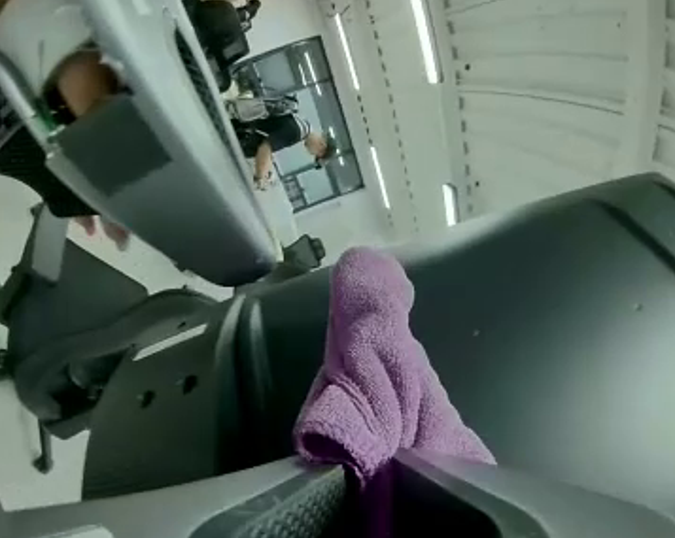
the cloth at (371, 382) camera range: 99 millimetres
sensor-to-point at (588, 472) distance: 83 millimetres
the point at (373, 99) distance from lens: 4061 millimetres
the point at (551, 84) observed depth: 1376 millimetres
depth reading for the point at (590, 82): 1094 millimetres
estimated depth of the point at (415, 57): 2794 millimetres
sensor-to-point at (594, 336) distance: 124 millimetres
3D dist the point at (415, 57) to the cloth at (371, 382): 3739 millimetres
